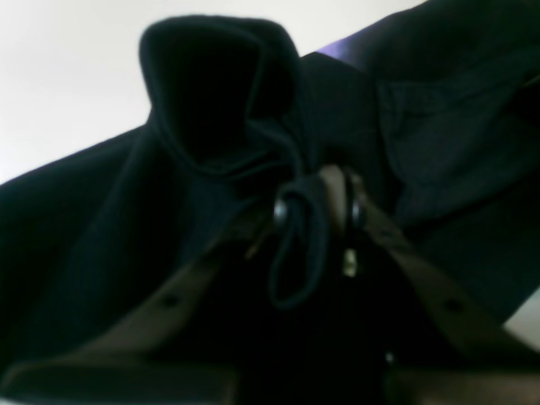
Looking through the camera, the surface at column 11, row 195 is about 6 inches away.
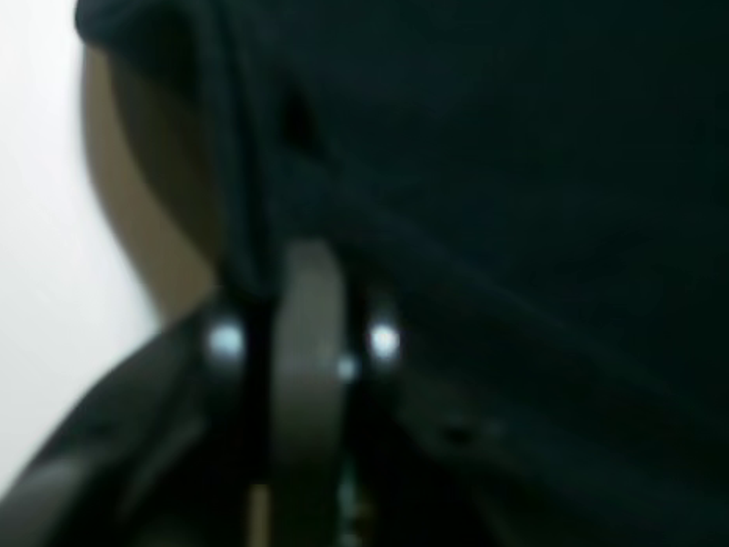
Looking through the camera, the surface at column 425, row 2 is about 7 inches away.
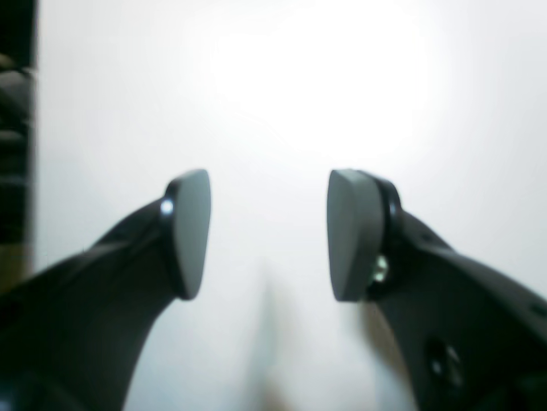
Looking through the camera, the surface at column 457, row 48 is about 7 inches away.
